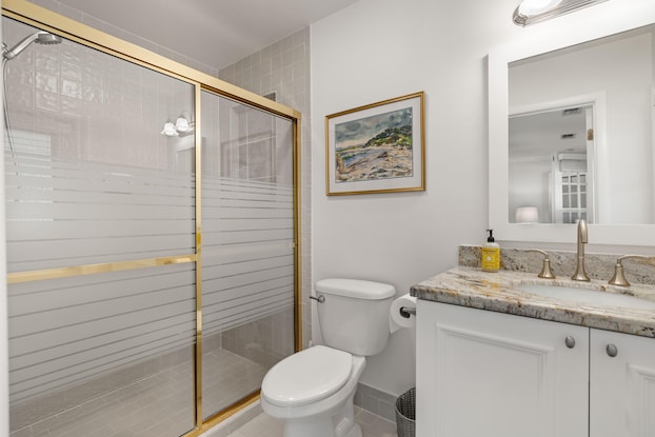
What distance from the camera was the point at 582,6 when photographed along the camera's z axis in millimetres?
1244

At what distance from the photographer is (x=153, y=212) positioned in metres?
1.42

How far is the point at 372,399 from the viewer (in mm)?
1880

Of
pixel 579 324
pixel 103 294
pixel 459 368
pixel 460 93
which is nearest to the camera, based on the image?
pixel 579 324

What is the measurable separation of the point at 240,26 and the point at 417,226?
1752 millimetres

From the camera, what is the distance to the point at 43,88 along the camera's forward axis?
3.84ft

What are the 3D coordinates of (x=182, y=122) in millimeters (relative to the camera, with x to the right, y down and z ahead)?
(-697, -461, 1535)

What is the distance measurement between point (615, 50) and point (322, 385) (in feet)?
5.80

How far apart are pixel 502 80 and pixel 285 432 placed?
1809 mm

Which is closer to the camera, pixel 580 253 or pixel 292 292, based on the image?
pixel 580 253

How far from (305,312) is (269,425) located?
0.67m

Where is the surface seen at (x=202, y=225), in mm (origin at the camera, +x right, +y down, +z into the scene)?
(-633, 37, 1617)

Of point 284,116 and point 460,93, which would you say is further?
point 284,116

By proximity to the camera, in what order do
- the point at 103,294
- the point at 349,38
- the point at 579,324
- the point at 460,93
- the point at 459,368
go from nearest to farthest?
the point at 579,324 → the point at 459,368 → the point at 103,294 → the point at 460,93 → the point at 349,38

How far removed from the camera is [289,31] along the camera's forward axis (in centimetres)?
220

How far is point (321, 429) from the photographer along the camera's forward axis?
4.59ft

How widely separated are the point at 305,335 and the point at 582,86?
199 centimetres

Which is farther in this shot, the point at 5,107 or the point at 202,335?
the point at 202,335

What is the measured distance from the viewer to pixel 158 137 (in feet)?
4.77

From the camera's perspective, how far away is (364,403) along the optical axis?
1.91m

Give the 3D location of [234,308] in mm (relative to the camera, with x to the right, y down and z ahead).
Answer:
(-524, 503, 1792)

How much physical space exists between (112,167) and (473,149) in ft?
5.24

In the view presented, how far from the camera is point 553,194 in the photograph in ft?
4.43
